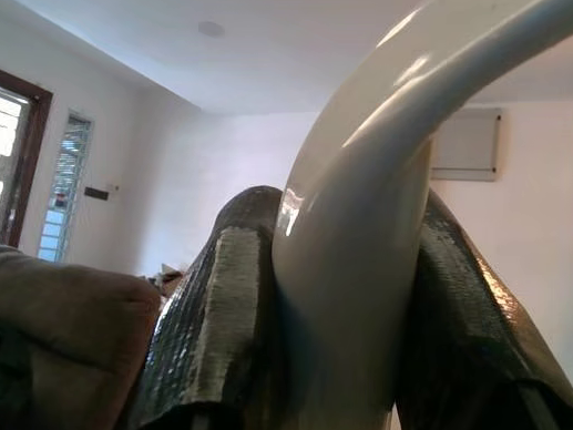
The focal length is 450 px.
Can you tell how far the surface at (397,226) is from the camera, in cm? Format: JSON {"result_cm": 6}
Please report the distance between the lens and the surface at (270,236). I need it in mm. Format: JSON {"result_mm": 67}
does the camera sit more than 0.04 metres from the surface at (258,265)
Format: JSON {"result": true}
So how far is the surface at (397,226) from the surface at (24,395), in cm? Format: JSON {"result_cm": 107}
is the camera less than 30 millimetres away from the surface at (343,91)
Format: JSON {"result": false}
